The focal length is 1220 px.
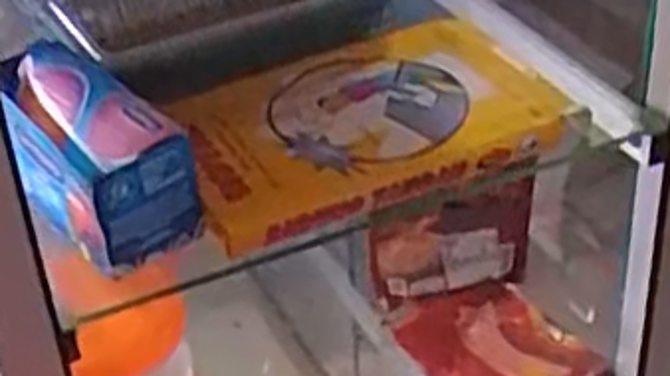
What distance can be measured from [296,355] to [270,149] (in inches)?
36.78

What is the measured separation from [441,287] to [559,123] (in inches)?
9.67

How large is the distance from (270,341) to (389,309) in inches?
27.28

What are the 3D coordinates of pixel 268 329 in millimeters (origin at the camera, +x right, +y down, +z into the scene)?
(-85, 181, 1551)

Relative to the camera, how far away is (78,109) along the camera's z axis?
61.6 centimetres

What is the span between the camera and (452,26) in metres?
0.734

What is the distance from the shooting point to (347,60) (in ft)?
2.282

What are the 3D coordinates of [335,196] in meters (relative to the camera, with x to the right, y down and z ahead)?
(0.000, 0.004, 0.585)

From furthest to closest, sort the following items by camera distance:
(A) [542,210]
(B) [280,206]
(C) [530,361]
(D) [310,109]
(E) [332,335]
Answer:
(E) [332,335], (A) [542,210], (C) [530,361], (D) [310,109], (B) [280,206]

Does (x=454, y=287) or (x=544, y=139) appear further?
(x=454, y=287)

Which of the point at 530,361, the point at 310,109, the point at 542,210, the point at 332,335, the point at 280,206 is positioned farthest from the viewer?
the point at 332,335

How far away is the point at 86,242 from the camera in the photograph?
58.6cm

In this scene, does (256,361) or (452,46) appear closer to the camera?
(452,46)

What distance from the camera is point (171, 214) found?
577 mm

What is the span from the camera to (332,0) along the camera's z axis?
0.702 m

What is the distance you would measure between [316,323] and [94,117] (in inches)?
36.65

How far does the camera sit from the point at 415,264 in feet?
2.790

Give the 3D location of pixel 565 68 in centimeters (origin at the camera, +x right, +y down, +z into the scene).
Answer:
(13.4, -6.9, 71.6)

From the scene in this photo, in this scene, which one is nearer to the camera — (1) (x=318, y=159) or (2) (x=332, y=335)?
(1) (x=318, y=159)

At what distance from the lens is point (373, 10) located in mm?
691

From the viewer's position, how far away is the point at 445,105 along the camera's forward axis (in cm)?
66.0

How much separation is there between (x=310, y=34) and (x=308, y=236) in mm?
152

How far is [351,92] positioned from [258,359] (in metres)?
0.919
